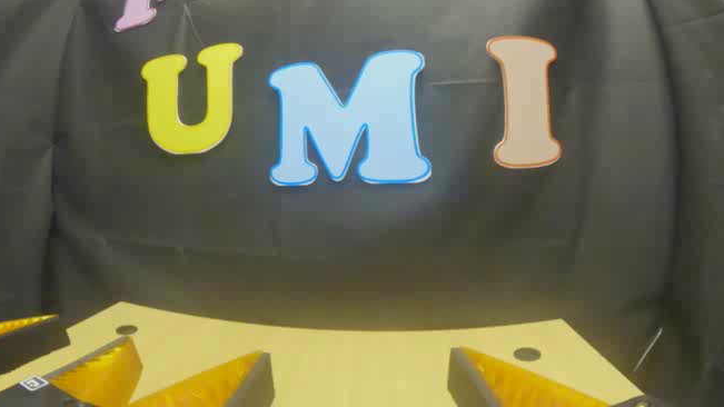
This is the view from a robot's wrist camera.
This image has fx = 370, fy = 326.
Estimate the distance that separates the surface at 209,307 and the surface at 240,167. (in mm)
Straight line: 427 mm.

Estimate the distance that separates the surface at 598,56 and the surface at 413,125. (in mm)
Straight line: 470 mm.

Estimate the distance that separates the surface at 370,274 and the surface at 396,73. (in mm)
Straight line: 488 mm.

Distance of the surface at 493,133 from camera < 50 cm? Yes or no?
No

